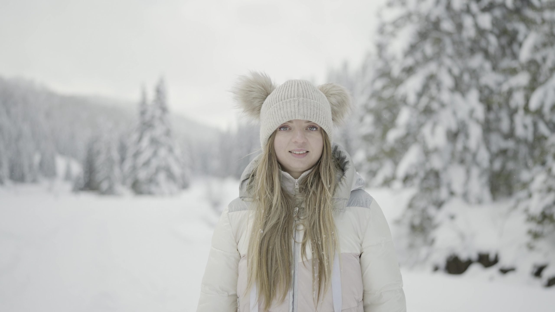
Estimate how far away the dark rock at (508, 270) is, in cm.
636.7
